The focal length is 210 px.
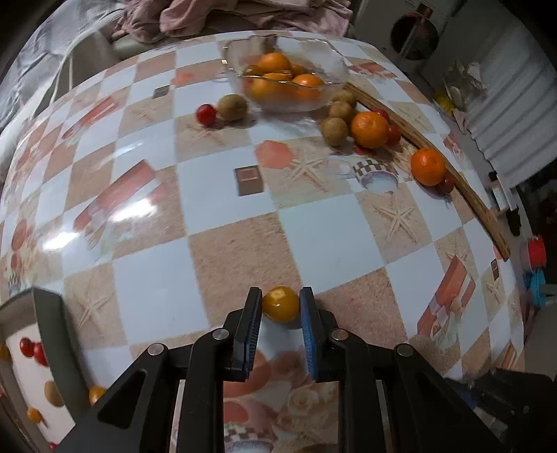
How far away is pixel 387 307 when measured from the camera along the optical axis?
14.1cm

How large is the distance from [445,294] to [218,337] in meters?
0.191

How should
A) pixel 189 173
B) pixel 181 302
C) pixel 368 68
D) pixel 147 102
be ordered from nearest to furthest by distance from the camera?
pixel 181 302 → pixel 189 173 → pixel 147 102 → pixel 368 68

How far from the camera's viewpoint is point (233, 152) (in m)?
0.163

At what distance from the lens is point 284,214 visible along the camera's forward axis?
0.152 metres

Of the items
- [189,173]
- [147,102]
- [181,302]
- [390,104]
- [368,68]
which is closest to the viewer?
[181,302]

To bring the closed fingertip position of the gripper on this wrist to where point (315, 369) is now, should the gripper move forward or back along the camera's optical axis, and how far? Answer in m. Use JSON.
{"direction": "back", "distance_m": 0.063}

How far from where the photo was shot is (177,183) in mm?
149

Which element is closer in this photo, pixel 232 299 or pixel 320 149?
pixel 232 299

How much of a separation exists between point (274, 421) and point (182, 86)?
0.331 metres

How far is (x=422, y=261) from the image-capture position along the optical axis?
15.6 cm

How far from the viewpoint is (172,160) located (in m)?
0.154

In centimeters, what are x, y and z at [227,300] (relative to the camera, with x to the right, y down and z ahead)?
(-3.4, 4.0, 12.9)

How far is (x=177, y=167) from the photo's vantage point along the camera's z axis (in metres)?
0.153

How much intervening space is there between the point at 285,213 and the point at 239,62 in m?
0.176

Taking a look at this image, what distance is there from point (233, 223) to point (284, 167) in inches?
2.44

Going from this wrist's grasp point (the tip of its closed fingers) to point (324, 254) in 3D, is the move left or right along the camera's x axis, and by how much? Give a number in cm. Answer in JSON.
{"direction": "right", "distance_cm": 3.1}

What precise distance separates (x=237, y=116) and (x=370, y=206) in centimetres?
13.8

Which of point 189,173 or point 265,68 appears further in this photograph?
point 265,68

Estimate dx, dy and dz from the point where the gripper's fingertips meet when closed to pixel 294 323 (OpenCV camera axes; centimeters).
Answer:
(0.9, 2.0, 0.0)

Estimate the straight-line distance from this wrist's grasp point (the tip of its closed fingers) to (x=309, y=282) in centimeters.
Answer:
2.2

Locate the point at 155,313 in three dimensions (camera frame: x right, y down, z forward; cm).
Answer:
(-8.4, 5.0, 12.0)

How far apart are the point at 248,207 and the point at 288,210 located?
0.028 m

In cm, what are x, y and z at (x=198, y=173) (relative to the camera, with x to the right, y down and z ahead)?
(-6.4, -5.1, 15.4)

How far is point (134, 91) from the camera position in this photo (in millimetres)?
181

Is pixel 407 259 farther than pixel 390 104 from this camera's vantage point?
No

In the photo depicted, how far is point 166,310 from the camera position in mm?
121
